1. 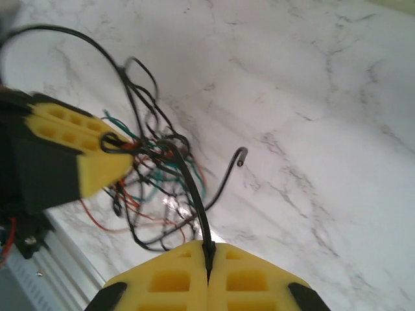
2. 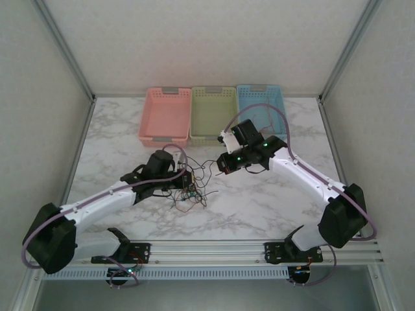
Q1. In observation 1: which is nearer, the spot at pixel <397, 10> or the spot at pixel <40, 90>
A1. The spot at pixel <397, 10> is the nearer one.

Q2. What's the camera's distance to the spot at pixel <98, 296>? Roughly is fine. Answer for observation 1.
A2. 6 centimetres or so.

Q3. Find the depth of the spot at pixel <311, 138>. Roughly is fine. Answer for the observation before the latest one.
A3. It's roughly 23 centimetres from the lens.

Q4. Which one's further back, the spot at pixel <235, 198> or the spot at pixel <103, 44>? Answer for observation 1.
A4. The farther one is the spot at pixel <103, 44>.

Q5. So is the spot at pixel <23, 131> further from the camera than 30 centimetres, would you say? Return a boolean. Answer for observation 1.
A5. false

